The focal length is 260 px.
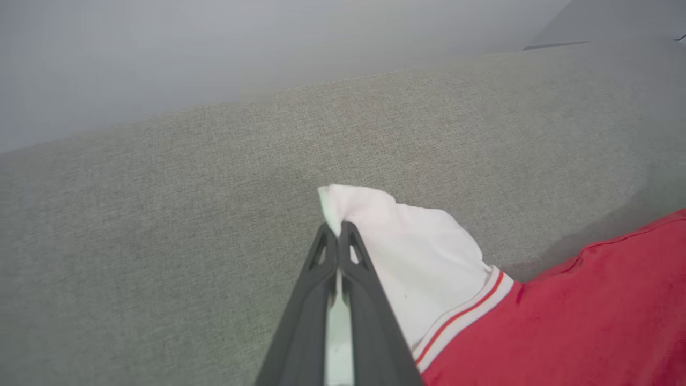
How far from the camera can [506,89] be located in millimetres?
276

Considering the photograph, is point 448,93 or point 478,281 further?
point 448,93

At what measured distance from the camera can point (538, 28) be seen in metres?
0.472

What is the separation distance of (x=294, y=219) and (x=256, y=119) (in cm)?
9.3

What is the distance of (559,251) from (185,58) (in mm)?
453

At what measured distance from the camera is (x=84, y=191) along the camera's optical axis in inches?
7.29

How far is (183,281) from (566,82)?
429 mm

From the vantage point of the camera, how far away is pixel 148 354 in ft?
0.513

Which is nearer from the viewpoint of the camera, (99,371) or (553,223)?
(99,371)

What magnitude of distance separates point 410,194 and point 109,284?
219 mm

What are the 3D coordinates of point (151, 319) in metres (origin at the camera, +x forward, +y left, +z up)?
(0.162, 0.121, -0.086)

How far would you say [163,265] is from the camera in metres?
0.173

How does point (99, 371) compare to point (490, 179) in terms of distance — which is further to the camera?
point (490, 179)

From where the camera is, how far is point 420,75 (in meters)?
0.266

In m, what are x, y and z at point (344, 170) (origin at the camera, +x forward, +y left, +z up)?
(0.211, -0.002, 0.011)

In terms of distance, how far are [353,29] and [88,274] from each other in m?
0.384

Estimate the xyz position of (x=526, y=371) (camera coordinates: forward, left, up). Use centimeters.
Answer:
(17.0, -12.4, -12.6)

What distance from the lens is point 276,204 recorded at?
195 millimetres

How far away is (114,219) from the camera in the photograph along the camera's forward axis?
0.180 m

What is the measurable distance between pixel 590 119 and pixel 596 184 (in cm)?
8.4

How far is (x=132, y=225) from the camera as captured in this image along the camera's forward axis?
0.180 meters
